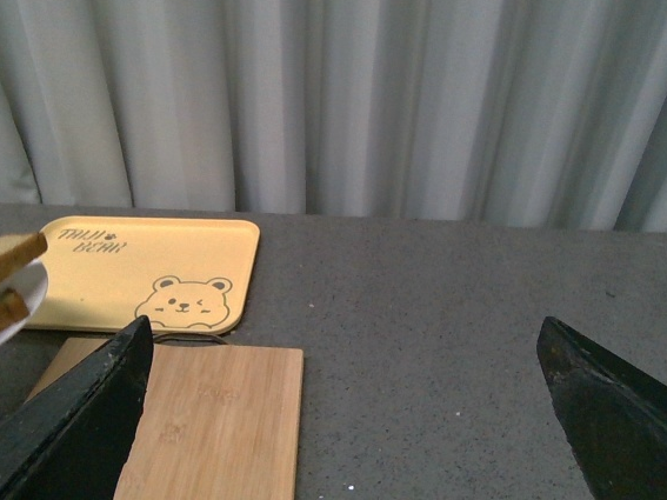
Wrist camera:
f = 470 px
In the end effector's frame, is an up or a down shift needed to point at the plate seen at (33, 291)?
down
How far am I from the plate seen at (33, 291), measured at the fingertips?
345 millimetres
